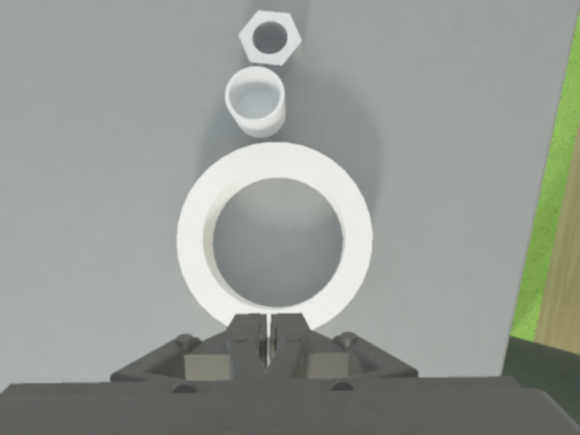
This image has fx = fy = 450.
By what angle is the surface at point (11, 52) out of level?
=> 0 degrees
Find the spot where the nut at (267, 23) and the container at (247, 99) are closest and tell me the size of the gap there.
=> 0.009 m
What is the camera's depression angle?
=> 81 degrees
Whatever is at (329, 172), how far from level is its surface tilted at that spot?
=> 0 degrees
